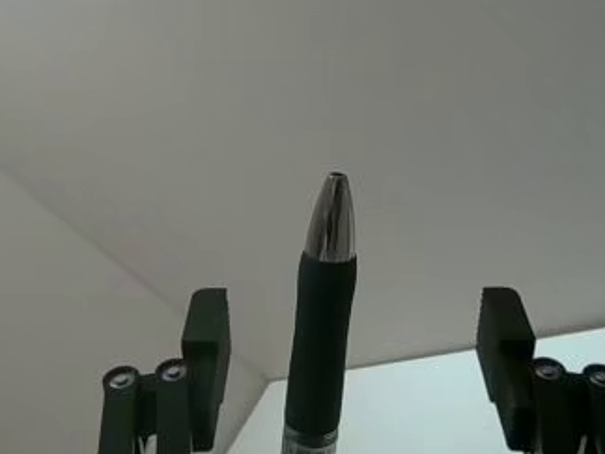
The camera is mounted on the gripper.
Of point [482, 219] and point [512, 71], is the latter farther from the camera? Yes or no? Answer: No
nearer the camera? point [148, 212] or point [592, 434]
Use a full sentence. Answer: Of point [148, 212] and point [592, 434], the lower depth value goes to point [592, 434].
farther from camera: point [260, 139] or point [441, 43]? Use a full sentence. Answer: Between point [260, 139] and point [441, 43], the more distant from the lens is point [260, 139].
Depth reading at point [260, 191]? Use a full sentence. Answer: The camera is separated from point [260, 191] by 59.0 centimetres.
